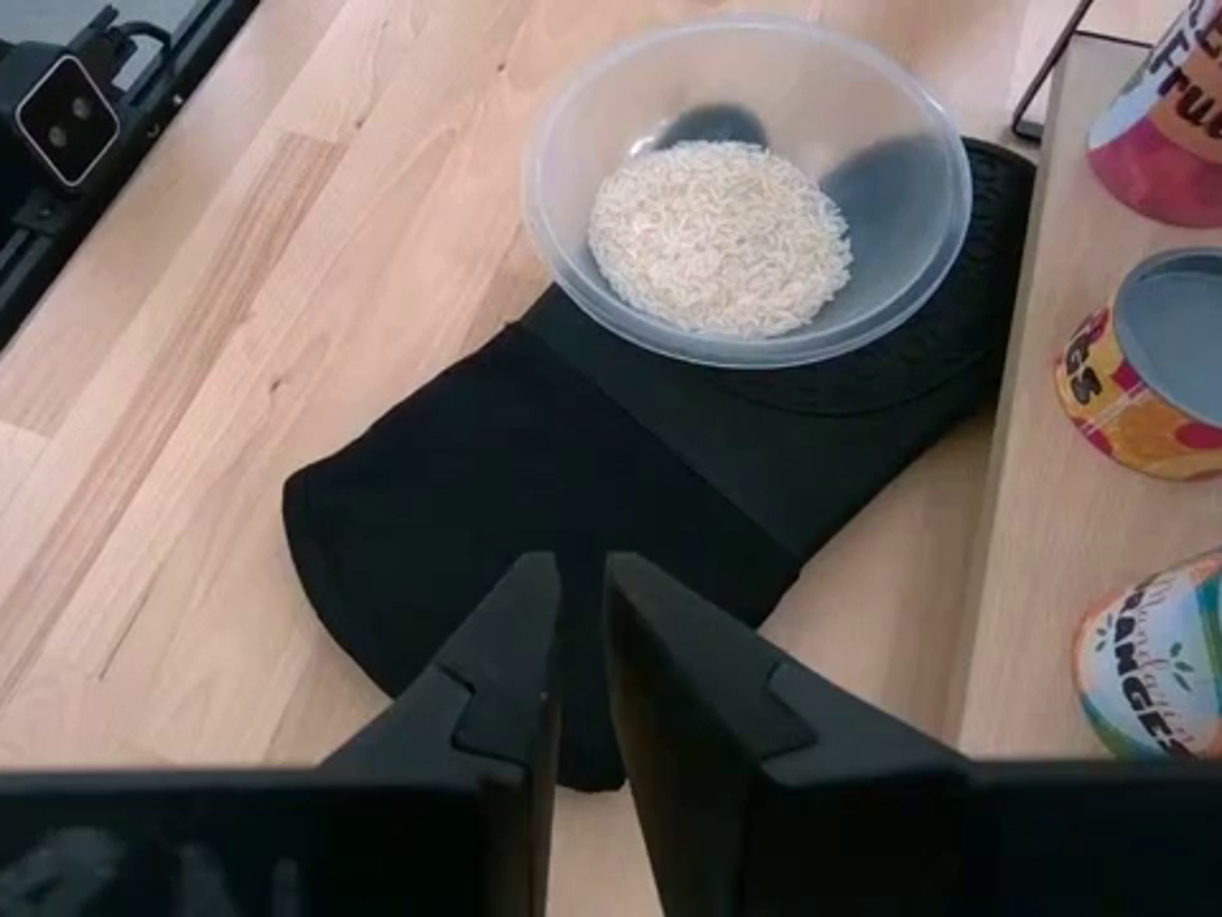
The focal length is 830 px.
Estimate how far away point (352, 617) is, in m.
0.268
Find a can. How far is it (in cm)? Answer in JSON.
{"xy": [1190, 373], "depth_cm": 23.9}
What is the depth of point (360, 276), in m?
0.362
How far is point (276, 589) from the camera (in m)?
0.304
